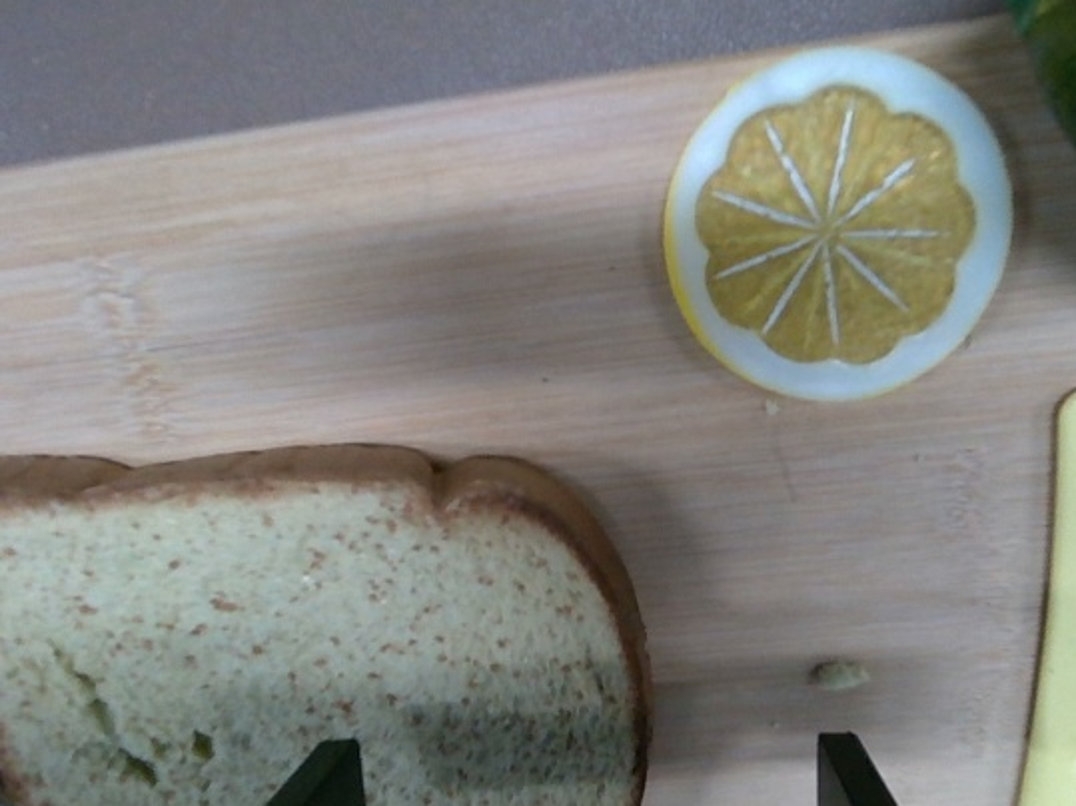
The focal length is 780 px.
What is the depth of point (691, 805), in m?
0.182
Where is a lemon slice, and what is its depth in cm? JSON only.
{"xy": [841, 202], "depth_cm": 12.9}
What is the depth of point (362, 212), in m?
0.138
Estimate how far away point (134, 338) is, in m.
0.149
